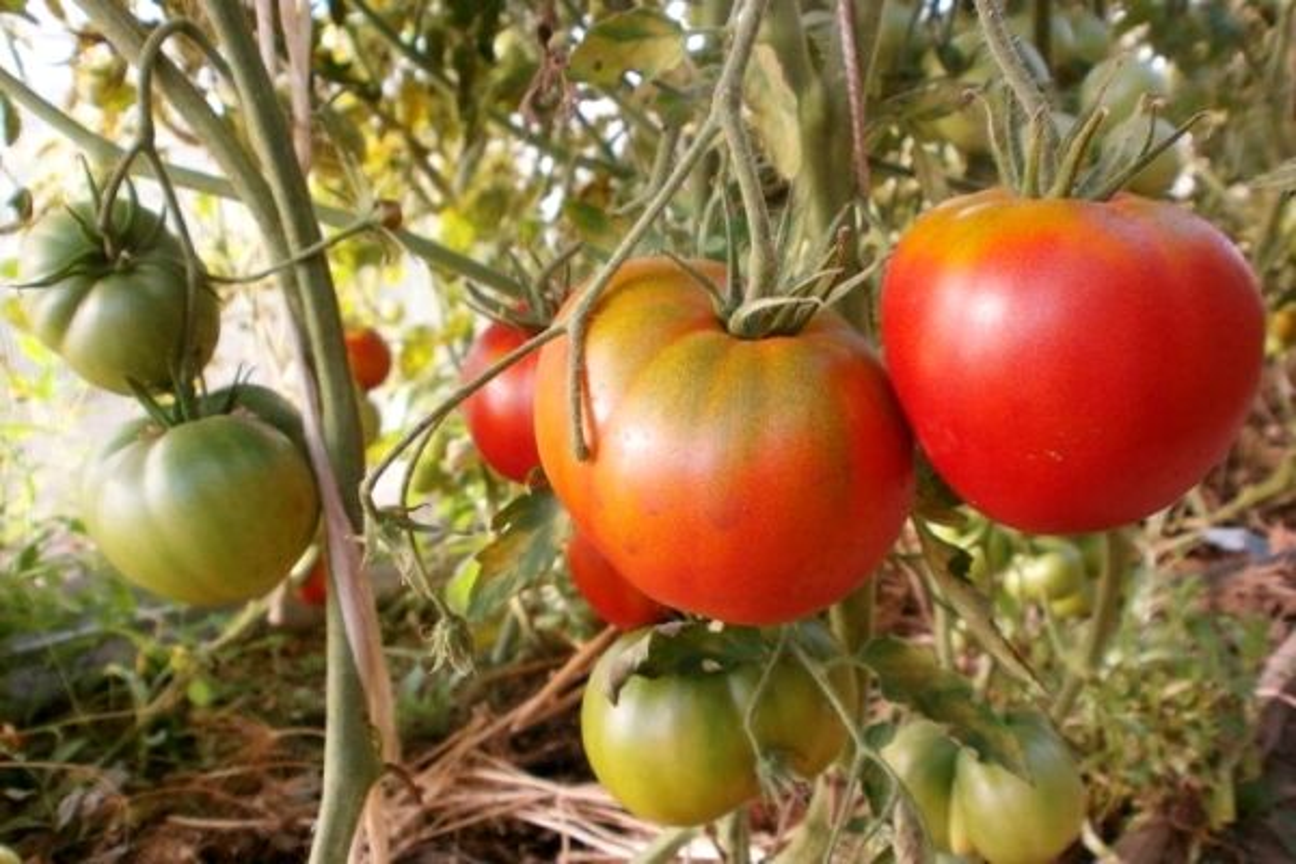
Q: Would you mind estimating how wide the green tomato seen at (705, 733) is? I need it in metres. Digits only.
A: 0.080
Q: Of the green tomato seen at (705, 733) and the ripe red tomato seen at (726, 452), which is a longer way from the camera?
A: green tomato
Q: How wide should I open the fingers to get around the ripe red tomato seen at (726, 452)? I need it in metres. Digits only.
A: 0.086
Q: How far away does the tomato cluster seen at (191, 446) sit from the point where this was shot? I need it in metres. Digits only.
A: 0.506
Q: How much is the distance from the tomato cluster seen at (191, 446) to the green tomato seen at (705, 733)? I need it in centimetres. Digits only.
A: 16.8
